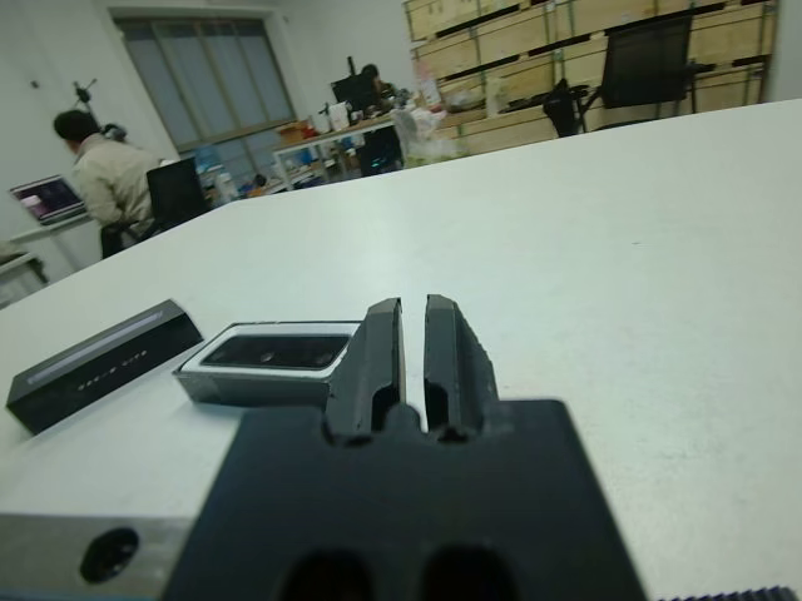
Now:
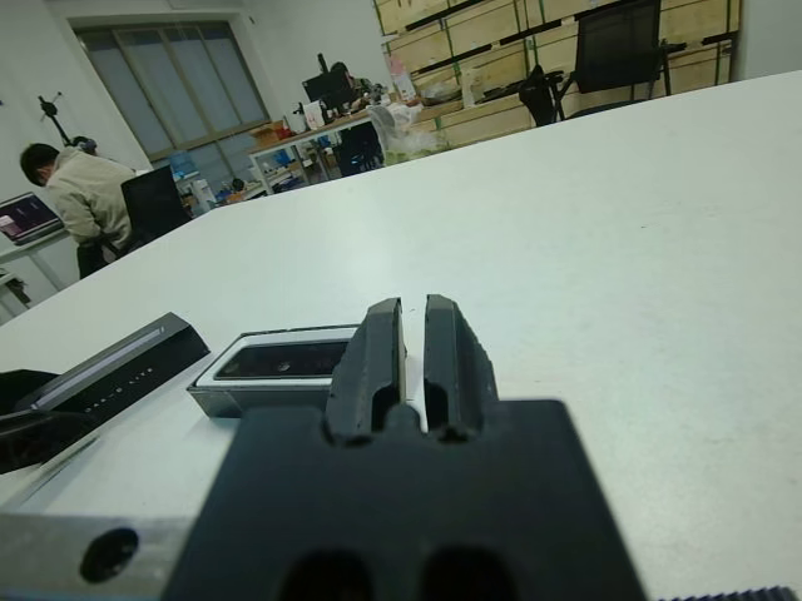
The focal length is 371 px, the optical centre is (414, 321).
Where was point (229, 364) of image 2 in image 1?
[216, 352]
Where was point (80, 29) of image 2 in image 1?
[120, 18]
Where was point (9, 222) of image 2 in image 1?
[36, 202]
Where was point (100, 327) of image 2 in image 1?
[107, 308]
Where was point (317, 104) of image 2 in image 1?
[343, 105]
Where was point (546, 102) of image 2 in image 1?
[570, 115]
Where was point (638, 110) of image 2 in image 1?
[658, 127]
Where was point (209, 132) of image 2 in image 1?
[237, 127]
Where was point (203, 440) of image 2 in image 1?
[185, 424]
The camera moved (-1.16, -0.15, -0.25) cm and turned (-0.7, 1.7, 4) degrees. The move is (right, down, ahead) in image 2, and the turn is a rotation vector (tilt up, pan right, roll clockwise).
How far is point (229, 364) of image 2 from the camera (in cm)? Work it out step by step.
Same point in image 1: (216, 352)
Lens distortion: small
Without the rotation = (216, 352) rotated by (0.7, -1.7, -4) degrees = (204, 362)
Shift in x = 204 − 229 = -25 px
Pixels from centre = 204 − 414 = -210 px
Depth = (focal length × move right − pixels from centre × move ahead) / shift = (371 × (-1.16) − (-210) × (-0.25)) / (-25) = (-430.36 − 52.5) / (-25) = -482.86 / (-25) = 19.3 cm
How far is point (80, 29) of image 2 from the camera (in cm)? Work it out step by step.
Same point in image 1: (120, 18)
Lens distortion: too large to triangulate
Depth ≈ 304.1 cm
